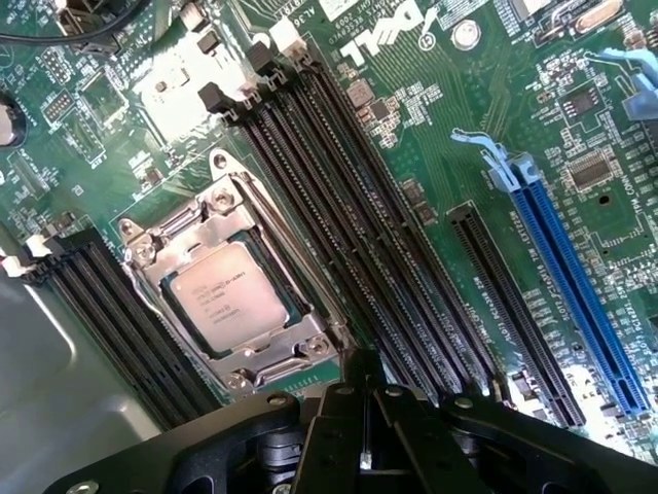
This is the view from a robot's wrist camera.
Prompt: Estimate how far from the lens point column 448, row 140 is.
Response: From the lens, point column 448, row 140 is about 5.2 inches away.

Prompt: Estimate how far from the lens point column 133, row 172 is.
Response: From the lens, point column 133, row 172 is about 6.6 inches away.

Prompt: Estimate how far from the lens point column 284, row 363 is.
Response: From the lens, point column 284, row 363 is about 6.8 inches away.

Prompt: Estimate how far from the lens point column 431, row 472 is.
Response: From the lens, point column 431, row 472 is about 2.8 inches away.

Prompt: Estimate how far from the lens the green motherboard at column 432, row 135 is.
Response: From the lens, the green motherboard at column 432, row 135 is about 5.3 inches away.

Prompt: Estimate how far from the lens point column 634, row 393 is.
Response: From the lens, point column 634, row 393 is about 5.3 inches away.

